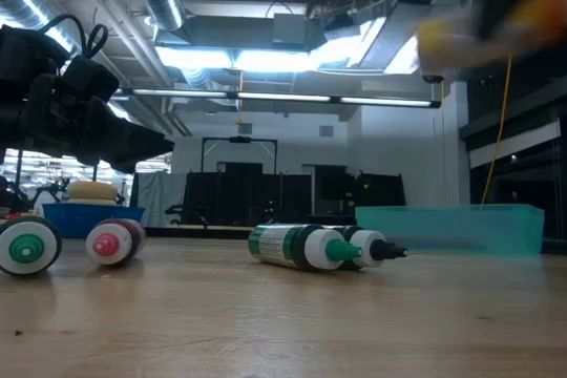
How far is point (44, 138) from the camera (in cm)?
29.3
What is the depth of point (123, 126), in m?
0.358
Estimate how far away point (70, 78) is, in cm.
37.0
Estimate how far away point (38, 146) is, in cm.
37.0
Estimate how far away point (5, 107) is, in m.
0.367
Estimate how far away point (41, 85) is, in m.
0.296
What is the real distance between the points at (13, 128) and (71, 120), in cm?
8.7
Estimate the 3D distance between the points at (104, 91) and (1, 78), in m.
0.101
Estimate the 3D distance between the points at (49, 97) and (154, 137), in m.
0.099
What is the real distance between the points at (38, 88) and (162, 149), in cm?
13.0
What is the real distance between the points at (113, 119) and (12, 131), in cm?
11.5
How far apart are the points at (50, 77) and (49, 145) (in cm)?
6.1
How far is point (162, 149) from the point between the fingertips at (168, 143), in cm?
1.6
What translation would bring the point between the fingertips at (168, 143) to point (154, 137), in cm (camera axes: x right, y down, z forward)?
-1.0, -0.4, -1.7
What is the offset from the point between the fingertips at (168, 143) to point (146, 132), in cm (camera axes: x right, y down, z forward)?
-1.8, -0.9, -1.8
